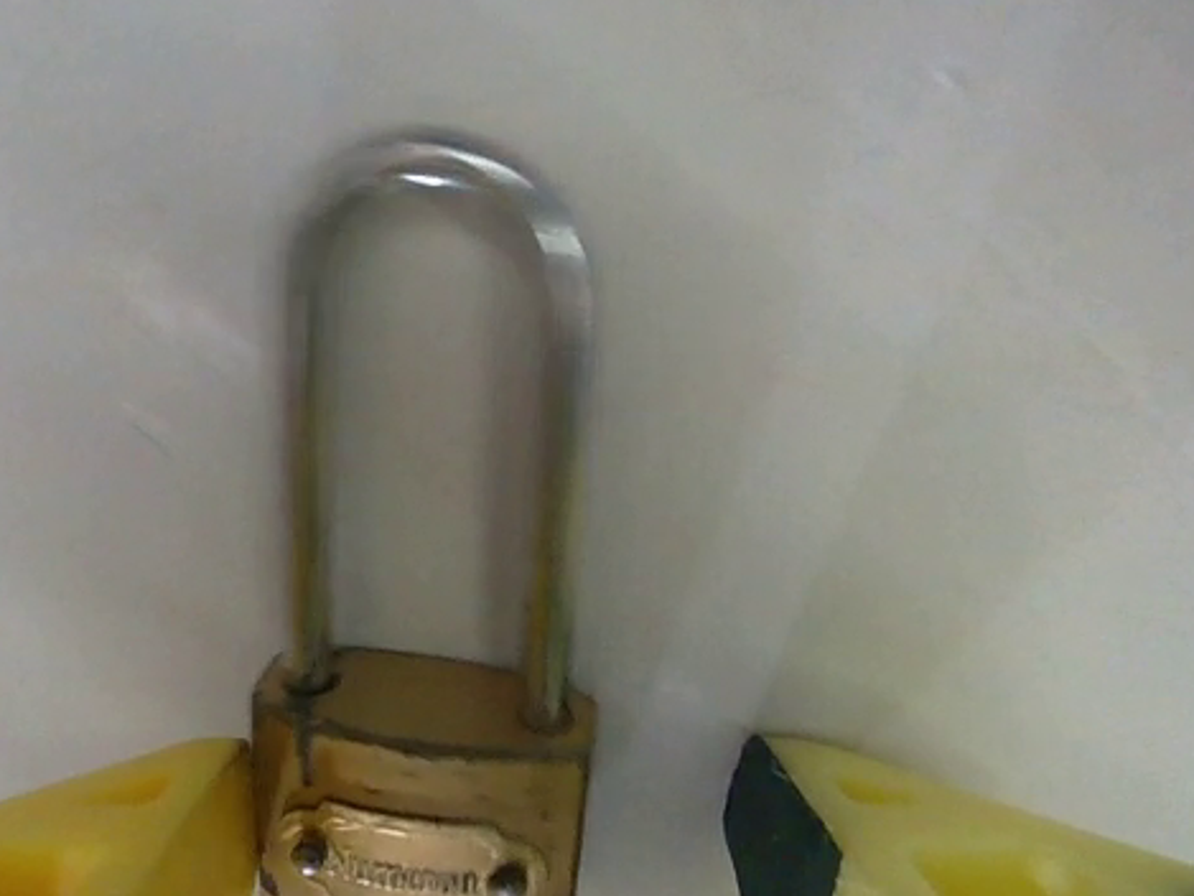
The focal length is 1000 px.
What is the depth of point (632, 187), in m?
0.074
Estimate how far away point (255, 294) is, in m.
0.081
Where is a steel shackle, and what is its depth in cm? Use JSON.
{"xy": [426, 164], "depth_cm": 7.5}
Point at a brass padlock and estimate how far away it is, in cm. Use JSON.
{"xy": [421, 782], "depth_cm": 8.4}
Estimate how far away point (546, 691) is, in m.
0.086
